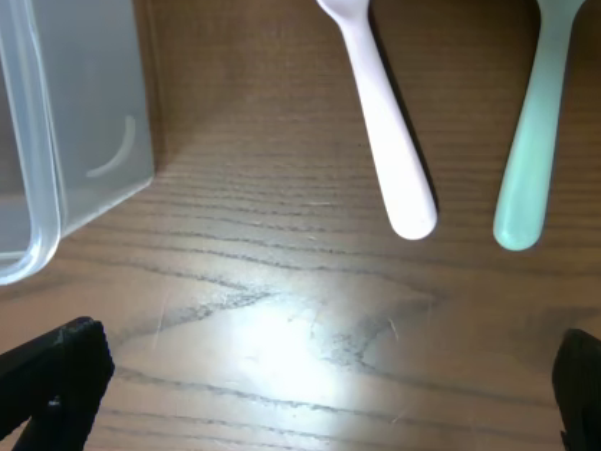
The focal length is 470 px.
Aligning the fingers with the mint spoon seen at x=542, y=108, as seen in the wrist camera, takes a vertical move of 1.9 cm up.
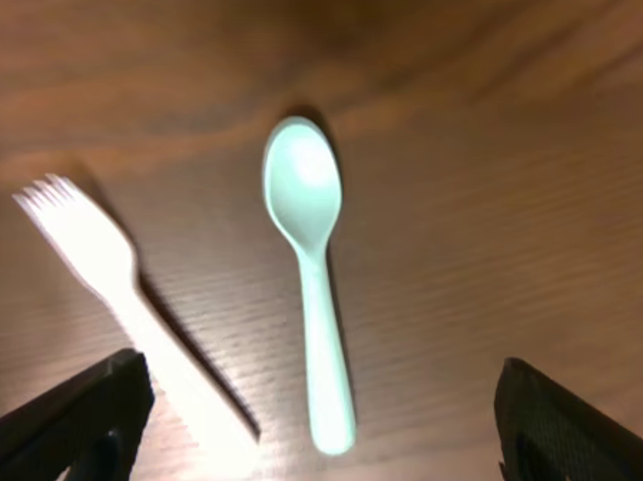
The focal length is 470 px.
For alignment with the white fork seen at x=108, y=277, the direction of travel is left.
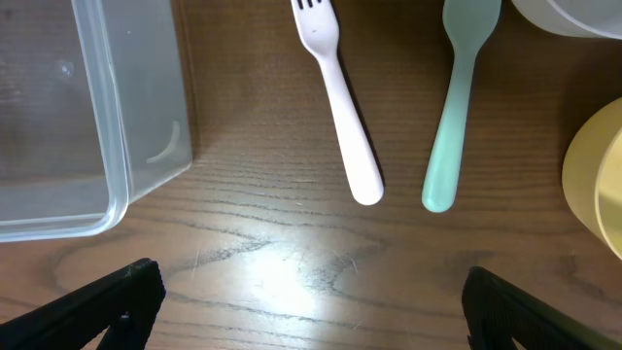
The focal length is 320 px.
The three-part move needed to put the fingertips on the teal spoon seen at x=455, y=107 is 9.5 cm right, 2.6 cm up and 13.3 cm forward.
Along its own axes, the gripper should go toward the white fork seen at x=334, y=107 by 1.7 cm right and 2.4 cm up.
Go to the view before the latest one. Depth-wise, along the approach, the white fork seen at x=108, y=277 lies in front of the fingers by 10.4 cm.
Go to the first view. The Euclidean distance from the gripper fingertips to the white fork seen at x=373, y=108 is 14.0 cm.
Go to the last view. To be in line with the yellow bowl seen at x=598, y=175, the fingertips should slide 15.8 cm right.
